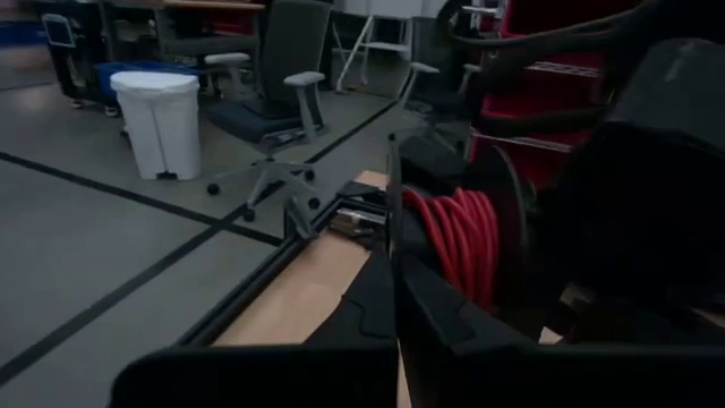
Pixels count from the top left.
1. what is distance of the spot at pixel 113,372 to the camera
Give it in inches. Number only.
45.4
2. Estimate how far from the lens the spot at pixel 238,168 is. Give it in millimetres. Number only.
2527
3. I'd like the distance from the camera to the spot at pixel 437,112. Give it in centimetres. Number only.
284.1
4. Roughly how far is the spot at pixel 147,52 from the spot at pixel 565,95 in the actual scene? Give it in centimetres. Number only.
322.0
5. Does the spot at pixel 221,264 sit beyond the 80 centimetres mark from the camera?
Yes.
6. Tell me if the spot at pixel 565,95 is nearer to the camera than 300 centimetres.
Yes.
